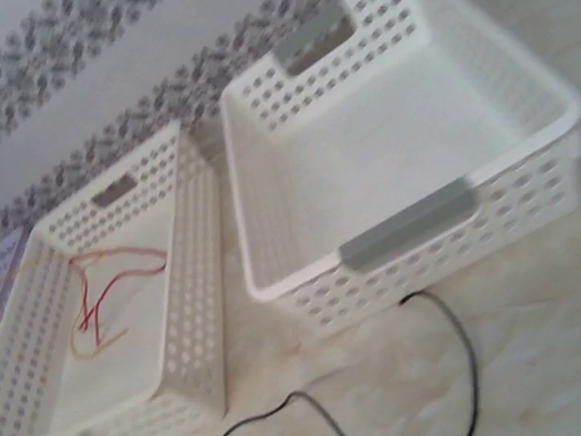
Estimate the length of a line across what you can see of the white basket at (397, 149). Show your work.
Real size ≈ 21.0 cm
Edges: (236, 217), (536, 61)
Size in pixels = √((536 − 236)² + (217 − 61)²) = 338 px
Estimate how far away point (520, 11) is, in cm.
42.8
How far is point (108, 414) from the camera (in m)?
0.341
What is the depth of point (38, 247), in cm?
61.7
